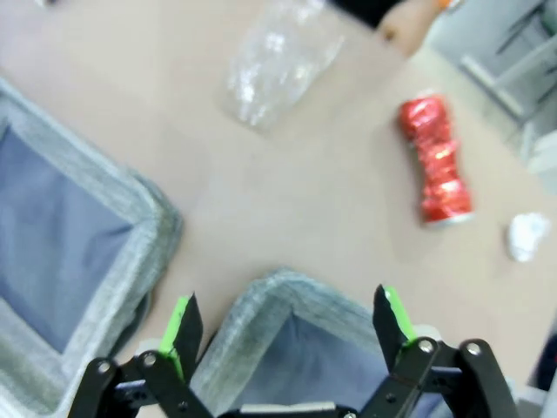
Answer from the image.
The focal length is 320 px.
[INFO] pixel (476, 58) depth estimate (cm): 126.4
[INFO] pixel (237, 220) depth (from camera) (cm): 28.1
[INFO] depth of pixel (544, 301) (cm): 31.6
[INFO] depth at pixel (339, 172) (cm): 29.8
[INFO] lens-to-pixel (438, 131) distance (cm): 26.9
